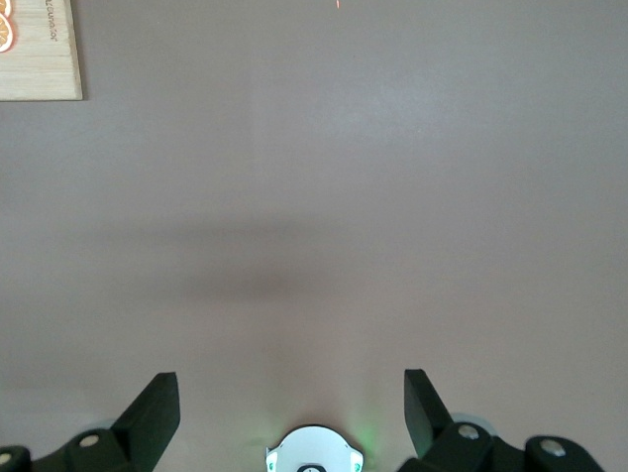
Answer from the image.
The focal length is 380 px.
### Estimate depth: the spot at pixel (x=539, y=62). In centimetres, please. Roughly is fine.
59 centimetres

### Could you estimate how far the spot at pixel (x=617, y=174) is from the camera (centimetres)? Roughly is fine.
62 centimetres

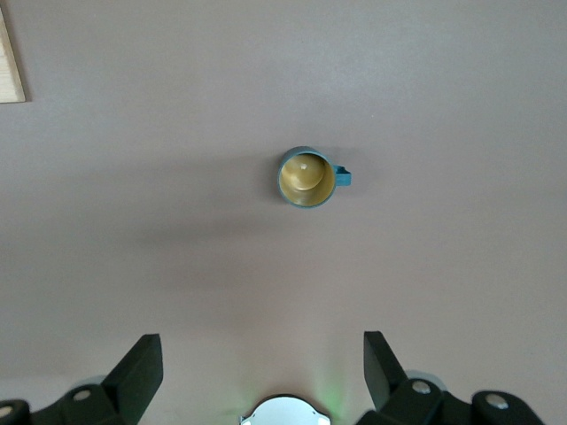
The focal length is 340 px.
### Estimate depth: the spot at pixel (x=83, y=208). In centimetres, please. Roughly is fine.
60 centimetres

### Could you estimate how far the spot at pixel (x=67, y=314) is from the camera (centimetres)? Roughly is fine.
66 centimetres

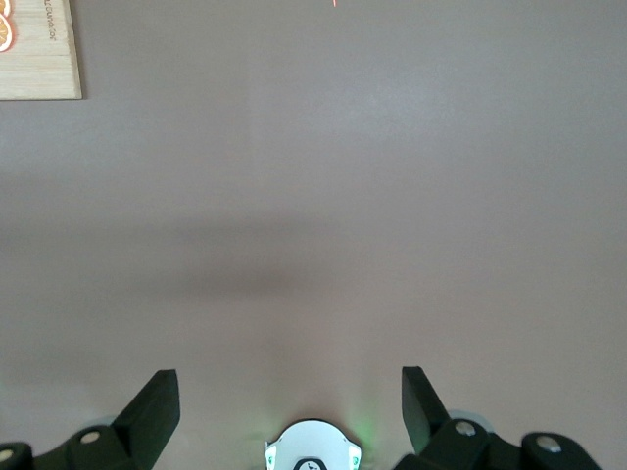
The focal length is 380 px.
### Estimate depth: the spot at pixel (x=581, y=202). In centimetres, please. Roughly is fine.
63 centimetres

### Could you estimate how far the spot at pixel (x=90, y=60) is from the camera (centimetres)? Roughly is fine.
61 centimetres

